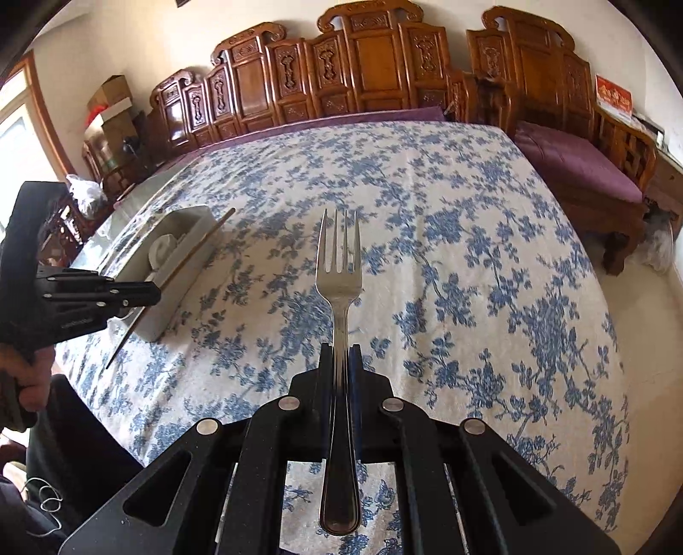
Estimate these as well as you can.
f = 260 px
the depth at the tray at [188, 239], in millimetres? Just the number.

300

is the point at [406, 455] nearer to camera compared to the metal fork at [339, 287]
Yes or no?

Yes

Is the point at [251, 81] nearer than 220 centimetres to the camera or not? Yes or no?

Yes

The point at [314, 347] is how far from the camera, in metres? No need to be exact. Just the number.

0.23

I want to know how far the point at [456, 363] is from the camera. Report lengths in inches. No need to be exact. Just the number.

8

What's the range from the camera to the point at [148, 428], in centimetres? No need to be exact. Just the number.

19

